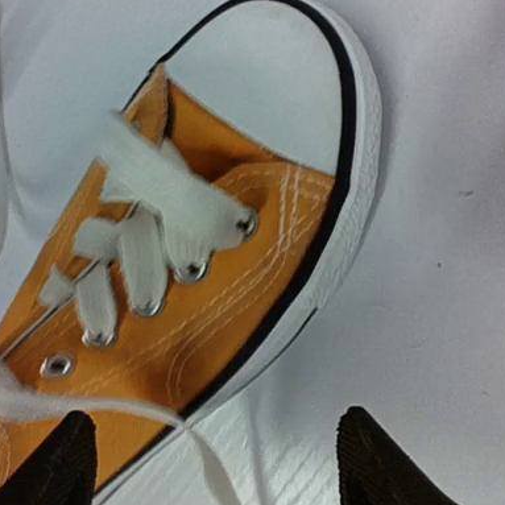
The straight-line distance between the gripper tips and the shoe at (210, 227) is 4.8 centimeters.
